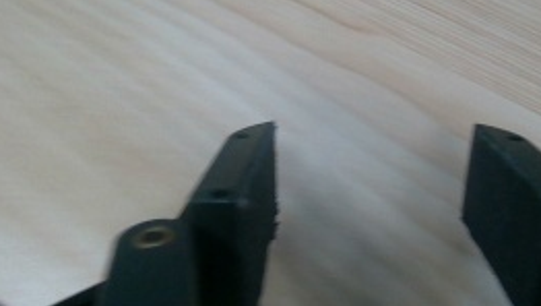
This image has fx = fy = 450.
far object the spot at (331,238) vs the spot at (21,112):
The spot at (21,112).
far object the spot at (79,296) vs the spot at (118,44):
The spot at (118,44).
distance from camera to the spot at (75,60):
145 mm.
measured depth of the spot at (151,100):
135 mm.
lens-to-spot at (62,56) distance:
147 mm.
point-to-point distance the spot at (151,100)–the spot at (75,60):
30 mm.
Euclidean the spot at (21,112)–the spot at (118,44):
34 mm.
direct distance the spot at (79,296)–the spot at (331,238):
59 mm.
